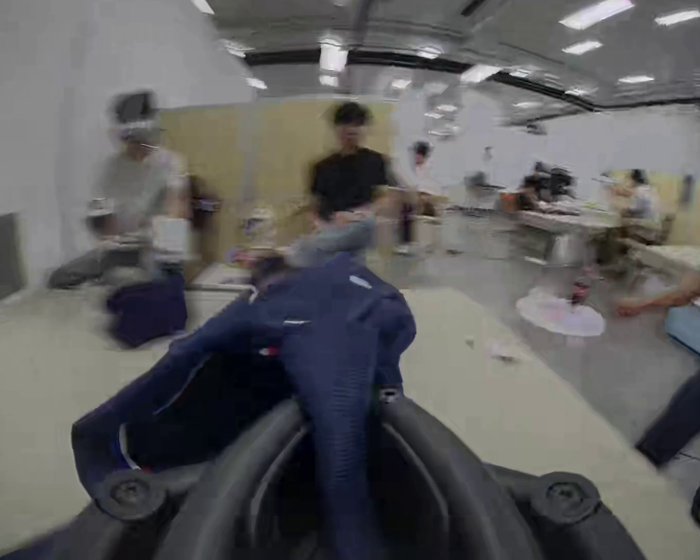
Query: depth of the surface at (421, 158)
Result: Roughly 3.037 m
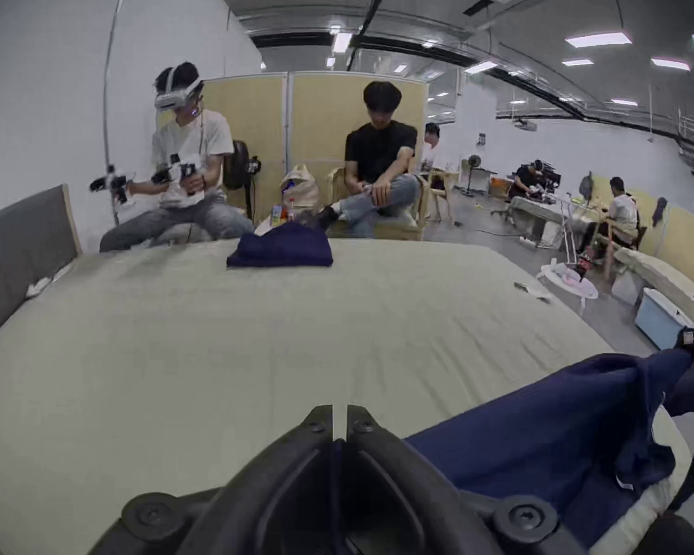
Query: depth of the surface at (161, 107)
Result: Roughly 0.858 m
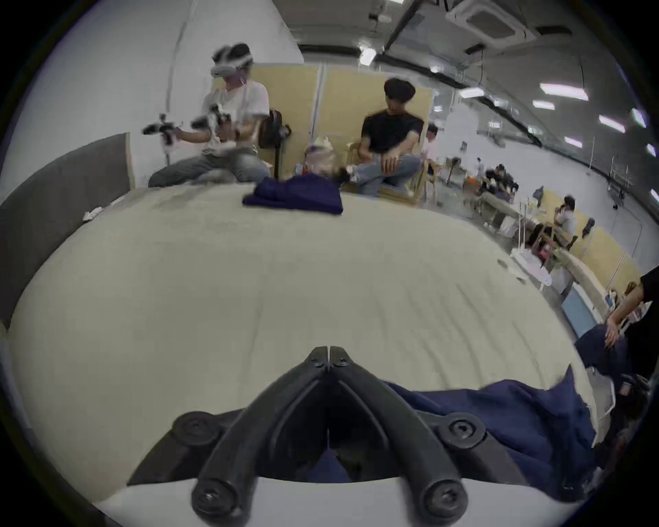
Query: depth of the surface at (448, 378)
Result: Roughly 0.208 m
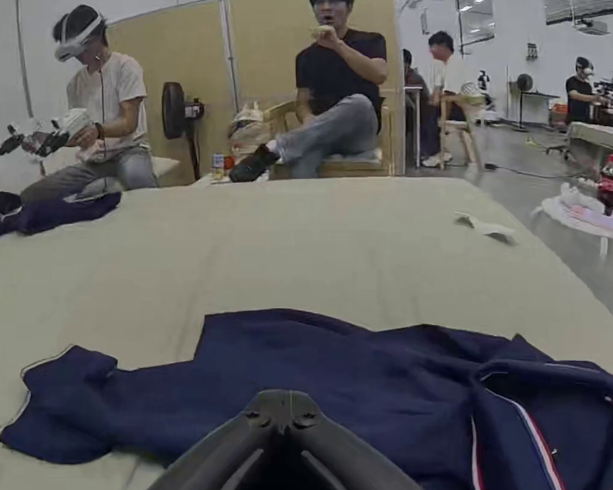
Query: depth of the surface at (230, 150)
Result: Roughly 2.011 m
